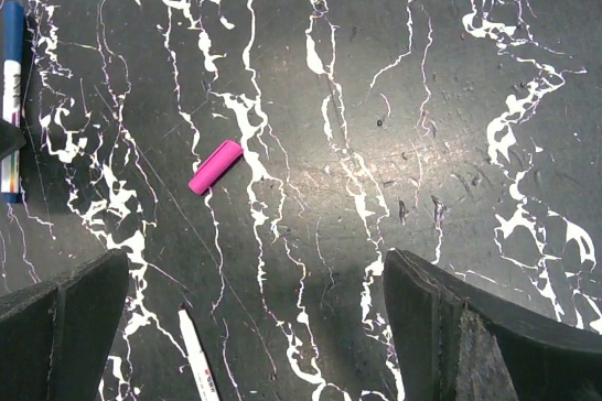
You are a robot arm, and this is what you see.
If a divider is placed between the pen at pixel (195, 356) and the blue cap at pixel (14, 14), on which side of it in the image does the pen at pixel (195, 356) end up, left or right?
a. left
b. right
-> b.
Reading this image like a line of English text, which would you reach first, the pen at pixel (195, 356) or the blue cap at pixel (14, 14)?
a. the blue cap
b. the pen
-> a.
